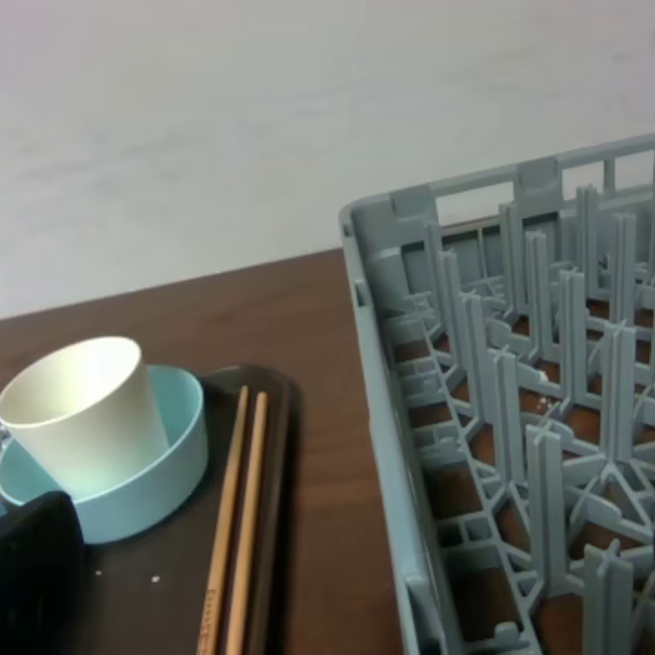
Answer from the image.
Suppose the image is cut in two down the middle and only the right piece is saved. Is the part of the light-blue bowl seen at (117,512) in the saved piece?
no

Would someone who claims the chopstick seen at (210,626) lies left of the image centre be mistaken?
no

Pulling the chopstick seen at (210,626) to centre it in the picture: is the leading edge its right or left side?
right

